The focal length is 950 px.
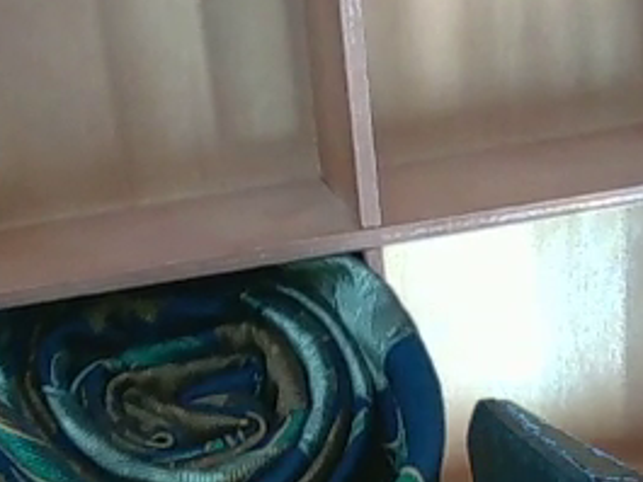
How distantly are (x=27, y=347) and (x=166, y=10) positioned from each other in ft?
0.248

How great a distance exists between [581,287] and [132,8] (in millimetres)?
117

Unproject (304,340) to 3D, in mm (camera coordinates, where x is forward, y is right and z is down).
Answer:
(161, -3, 17)

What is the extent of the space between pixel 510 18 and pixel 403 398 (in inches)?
3.70

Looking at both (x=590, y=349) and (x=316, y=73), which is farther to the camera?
(x=590, y=349)

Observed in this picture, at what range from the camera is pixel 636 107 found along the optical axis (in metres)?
0.215

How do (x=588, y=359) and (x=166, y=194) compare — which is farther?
(x=588, y=359)

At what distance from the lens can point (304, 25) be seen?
198 mm

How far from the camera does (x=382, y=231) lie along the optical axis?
0.165m

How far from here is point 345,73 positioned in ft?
0.524

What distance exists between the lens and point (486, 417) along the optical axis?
149 millimetres

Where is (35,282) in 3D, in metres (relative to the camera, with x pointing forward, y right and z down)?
(0.161, -0.050, 0.007)

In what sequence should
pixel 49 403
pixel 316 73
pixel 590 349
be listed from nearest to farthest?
1. pixel 49 403
2. pixel 316 73
3. pixel 590 349

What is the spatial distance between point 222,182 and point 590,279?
0.087 metres

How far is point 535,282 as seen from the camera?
0.222 metres

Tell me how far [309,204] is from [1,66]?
6.9 cm

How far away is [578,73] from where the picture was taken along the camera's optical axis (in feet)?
0.692

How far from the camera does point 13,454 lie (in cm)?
14.0

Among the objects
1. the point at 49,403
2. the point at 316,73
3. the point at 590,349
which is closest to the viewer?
the point at 49,403

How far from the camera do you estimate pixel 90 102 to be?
0.194 meters

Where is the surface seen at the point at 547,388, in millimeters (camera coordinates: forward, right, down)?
(230, 53, 35)

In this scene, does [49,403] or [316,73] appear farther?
[316,73]
